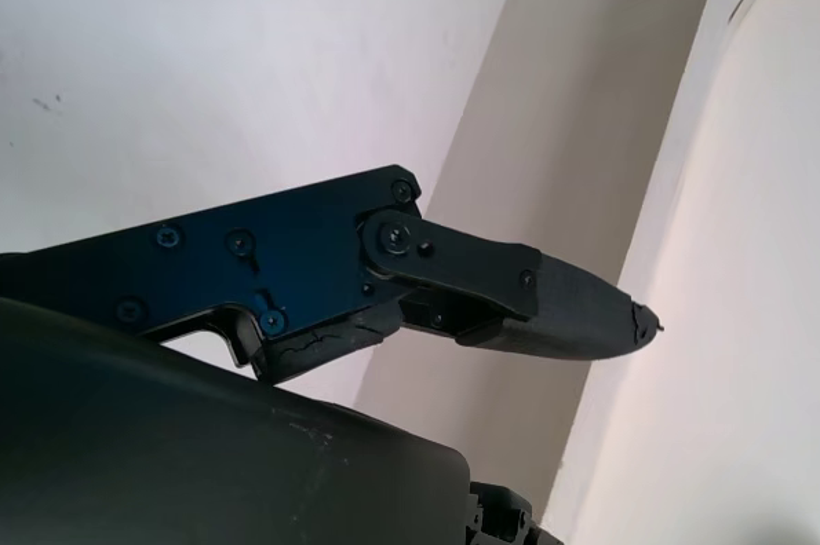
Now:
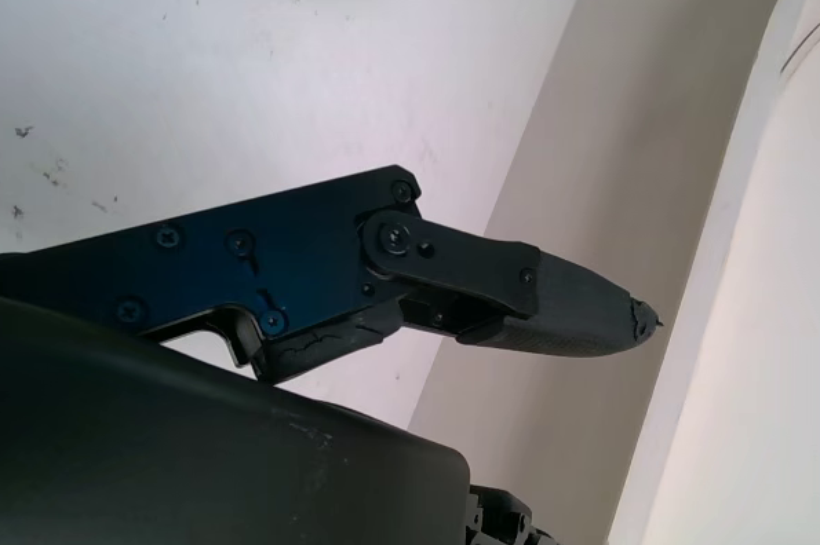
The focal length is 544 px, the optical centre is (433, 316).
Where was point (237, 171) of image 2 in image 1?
[182, 80]
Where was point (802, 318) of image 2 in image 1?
[740, 253]
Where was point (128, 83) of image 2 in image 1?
out of view
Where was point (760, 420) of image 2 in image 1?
[697, 349]
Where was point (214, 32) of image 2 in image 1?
out of view
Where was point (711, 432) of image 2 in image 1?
[653, 361]
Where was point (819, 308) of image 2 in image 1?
[755, 244]
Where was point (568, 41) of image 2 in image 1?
out of view
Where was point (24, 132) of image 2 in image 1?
out of view
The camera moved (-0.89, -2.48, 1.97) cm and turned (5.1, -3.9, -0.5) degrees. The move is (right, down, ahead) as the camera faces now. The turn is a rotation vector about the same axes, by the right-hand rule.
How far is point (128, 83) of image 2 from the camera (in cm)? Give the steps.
In image 1: out of view, so can't triangulate
Estimated depth ~ 23.2 cm
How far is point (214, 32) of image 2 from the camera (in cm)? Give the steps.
In image 1: out of view, so can't triangulate
Estimated depth ~ 26.3 cm
